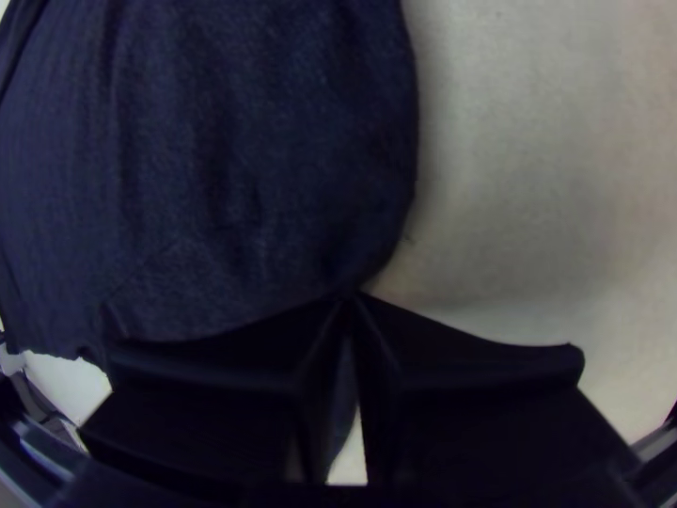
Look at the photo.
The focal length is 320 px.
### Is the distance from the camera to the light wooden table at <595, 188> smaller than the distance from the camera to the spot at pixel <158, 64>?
yep

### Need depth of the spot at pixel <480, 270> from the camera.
10.2cm

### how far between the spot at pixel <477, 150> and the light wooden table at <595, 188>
4.6cm

